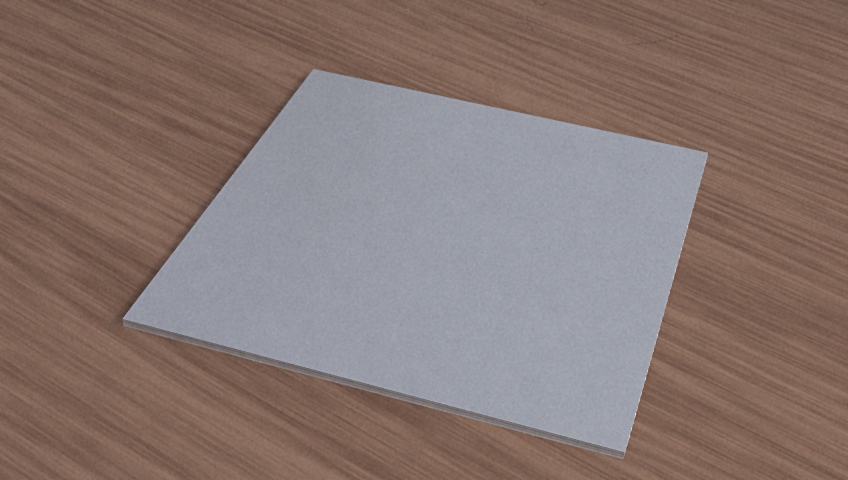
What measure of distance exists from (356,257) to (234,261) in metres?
0.026

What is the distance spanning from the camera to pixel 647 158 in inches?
12.48

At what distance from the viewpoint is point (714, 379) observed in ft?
0.858

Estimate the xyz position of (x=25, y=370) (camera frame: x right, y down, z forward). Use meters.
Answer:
(-0.078, 0.025, 0.256)

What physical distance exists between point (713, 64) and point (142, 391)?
185mm

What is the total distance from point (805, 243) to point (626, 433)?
0.257 ft

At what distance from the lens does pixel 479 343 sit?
0.866ft

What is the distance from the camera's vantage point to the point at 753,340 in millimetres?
271

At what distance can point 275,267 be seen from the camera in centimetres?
28.0

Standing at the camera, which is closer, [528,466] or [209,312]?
[528,466]

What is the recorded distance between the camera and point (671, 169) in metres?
0.314

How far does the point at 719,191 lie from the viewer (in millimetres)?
311

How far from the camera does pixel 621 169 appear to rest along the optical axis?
12.32 inches

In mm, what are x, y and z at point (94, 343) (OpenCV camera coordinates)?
(-66, 21, 262)

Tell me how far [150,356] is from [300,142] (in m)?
0.077

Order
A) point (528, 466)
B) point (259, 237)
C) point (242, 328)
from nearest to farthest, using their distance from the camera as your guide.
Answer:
point (528, 466)
point (242, 328)
point (259, 237)

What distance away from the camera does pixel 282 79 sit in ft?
1.121

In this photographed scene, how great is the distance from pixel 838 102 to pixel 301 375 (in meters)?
0.170

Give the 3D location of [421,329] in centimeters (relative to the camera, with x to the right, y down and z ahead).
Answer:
(-0.1, 1.8, 26.6)

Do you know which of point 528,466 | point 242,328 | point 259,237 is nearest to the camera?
point 528,466

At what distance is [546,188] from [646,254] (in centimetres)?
3.1

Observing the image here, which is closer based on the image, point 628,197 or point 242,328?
point 242,328

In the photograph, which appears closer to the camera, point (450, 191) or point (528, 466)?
point (528, 466)
